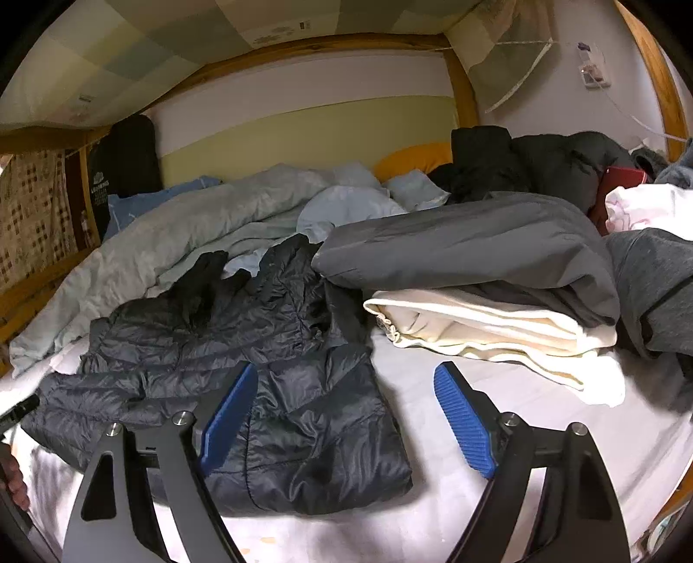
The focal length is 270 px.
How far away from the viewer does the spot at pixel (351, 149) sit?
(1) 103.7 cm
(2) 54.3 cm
1
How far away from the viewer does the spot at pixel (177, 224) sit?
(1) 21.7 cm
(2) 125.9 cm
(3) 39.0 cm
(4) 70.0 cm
4
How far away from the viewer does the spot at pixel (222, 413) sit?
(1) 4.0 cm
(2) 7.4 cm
2
